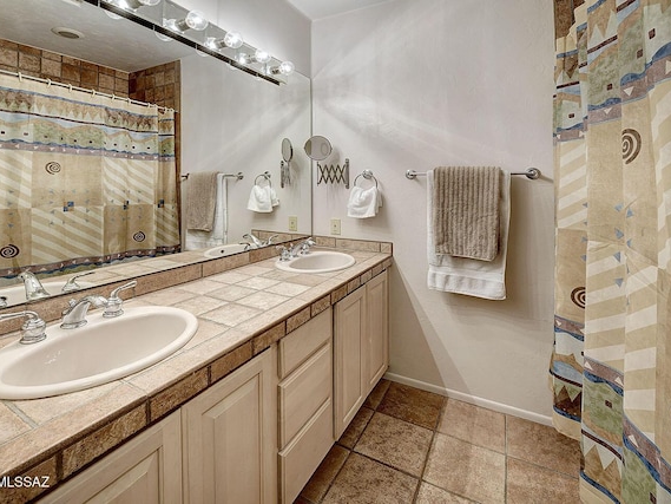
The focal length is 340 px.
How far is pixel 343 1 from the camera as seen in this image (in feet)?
6.63

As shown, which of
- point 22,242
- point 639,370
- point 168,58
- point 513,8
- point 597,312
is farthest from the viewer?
point 513,8

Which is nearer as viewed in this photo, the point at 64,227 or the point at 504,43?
the point at 64,227

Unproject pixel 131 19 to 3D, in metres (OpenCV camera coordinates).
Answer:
(-0.77, -0.87, 1.24)

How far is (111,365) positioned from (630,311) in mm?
1231

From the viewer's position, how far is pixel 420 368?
2115 millimetres

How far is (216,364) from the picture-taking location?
0.82 m

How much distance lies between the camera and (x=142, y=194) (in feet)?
4.31

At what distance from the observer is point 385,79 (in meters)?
2.03

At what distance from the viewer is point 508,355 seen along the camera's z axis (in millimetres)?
1881

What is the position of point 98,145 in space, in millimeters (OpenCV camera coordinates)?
(-826, -369, 1148)

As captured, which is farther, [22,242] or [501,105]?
[501,105]

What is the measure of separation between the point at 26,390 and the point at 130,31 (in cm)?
126

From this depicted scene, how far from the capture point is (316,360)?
130cm

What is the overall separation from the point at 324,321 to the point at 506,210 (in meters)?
1.10

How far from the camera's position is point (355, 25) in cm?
209

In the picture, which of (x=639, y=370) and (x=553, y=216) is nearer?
(x=639, y=370)

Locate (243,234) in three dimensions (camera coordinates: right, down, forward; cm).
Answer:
(-52, -10, 189)

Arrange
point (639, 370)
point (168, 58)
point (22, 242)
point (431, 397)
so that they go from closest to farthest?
point (639, 370) → point (22, 242) → point (168, 58) → point (431, 397)

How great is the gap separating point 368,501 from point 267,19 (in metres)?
2.43

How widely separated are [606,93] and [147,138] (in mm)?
1442

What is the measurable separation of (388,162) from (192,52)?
3.83 feet

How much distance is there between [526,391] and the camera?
73.2 inches
